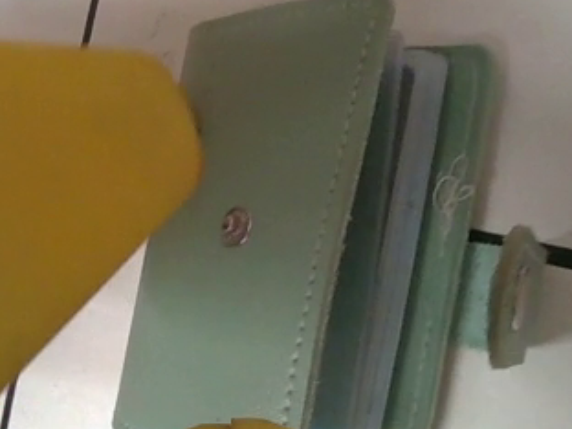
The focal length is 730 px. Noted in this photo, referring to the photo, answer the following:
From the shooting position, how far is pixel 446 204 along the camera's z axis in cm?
15.9

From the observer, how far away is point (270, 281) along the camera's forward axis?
146 millimetres

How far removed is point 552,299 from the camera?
14.8cm

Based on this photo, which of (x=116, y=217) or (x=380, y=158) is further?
(x=380, y=158)

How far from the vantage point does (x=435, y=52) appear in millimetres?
164

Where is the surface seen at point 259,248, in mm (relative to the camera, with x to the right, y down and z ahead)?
(-6, 7, 149)

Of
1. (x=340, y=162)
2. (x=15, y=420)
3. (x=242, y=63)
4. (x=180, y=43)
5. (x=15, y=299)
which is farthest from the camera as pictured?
(x=15, y=420)

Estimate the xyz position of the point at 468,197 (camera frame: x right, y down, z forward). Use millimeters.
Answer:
(38, -4, 158)

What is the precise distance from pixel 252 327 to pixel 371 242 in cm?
3.1

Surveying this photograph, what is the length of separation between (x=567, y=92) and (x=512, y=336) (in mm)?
50

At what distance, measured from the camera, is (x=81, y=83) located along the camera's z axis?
0.067 metres

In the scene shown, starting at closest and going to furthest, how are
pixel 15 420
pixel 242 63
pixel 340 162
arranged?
pixel 340 162 < pixel 242 63 < pixel 15 420

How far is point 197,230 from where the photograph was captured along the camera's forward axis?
0.165 metres

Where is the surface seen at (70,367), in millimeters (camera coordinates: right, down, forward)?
(-66, 47, 218)

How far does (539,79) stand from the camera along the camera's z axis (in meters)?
0.153

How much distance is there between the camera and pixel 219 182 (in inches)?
6.44

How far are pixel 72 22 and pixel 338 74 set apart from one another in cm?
12.7

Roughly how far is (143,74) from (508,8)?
10.9 centimetres

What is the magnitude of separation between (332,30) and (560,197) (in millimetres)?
56

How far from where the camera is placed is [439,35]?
0.166 metres

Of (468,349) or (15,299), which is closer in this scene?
(15,299)

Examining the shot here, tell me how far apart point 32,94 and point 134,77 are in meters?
0.012

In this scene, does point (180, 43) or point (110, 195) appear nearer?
point (110, 195)
